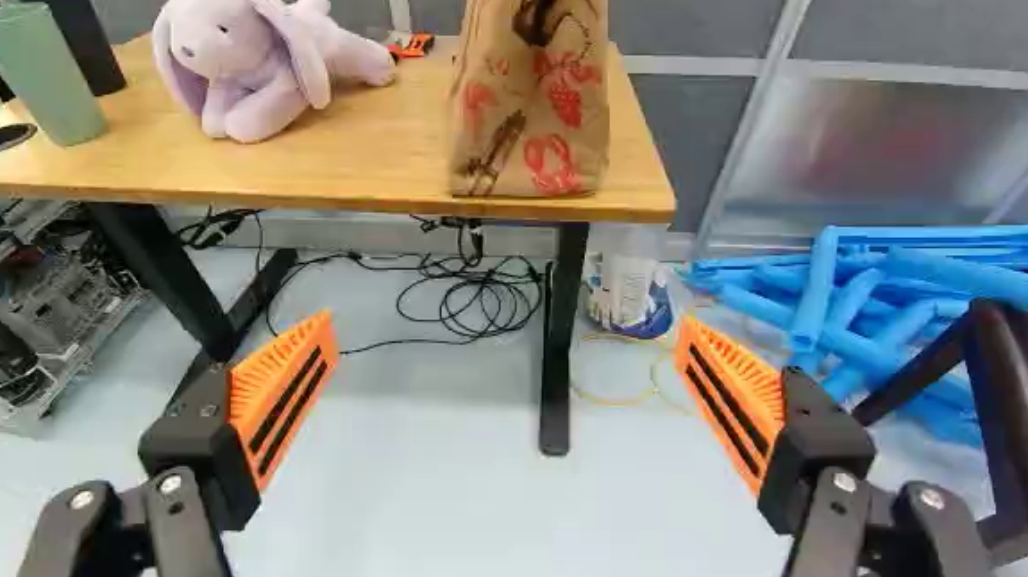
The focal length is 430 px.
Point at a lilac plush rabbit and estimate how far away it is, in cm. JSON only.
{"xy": [247, 54], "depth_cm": 53.7}
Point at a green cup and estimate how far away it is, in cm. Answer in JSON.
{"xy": [36, 68], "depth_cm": 51.4}
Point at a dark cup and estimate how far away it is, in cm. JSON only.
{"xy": [86, 18], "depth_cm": 63.8}
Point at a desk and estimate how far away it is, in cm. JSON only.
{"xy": [372, 154], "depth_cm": 57.2}
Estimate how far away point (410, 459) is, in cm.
93.4
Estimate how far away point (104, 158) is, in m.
0.55
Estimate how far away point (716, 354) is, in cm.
14.9
